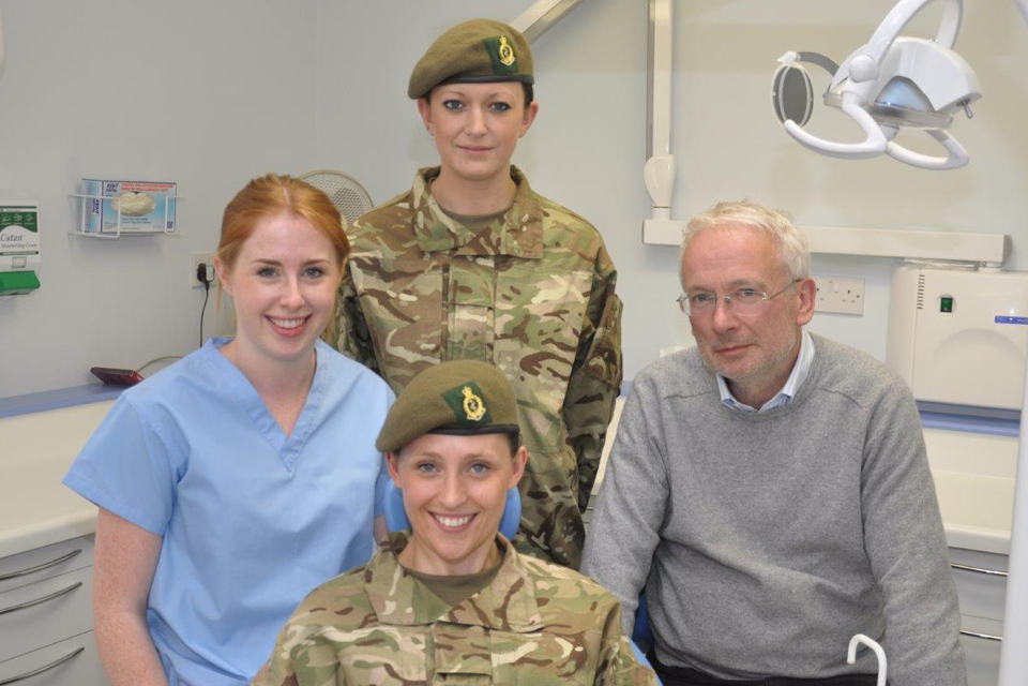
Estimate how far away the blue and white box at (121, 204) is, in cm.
272.7
